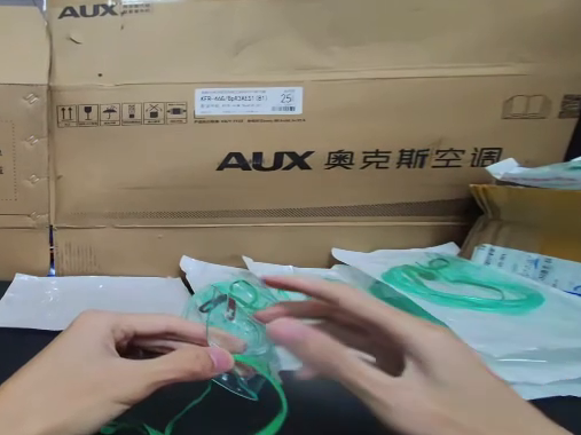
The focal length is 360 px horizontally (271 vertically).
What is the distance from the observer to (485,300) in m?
0.547

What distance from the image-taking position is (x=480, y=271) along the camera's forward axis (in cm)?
63.0

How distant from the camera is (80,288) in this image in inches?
17.74

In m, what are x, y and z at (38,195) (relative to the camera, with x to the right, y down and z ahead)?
(-0.334, -0.039, 0.428)

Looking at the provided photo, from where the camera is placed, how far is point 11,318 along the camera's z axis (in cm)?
32.2

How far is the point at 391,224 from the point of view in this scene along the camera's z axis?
2.174ft

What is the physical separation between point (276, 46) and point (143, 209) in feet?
1.100

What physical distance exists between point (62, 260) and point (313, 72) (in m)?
0.494

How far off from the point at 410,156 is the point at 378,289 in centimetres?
24.5

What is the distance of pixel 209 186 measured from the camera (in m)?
0.519

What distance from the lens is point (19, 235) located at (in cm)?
42.9

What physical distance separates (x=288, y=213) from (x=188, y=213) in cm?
14.6

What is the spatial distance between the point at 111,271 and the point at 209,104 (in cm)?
35.0

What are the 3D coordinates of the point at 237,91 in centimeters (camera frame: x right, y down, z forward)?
(-6.3, -22.5, 50.6)

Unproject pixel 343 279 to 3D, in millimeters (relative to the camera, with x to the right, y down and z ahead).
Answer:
(66, 118, 624)

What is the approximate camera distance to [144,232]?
506 millimetres

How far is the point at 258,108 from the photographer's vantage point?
0.518m

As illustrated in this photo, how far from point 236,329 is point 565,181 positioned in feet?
1.565
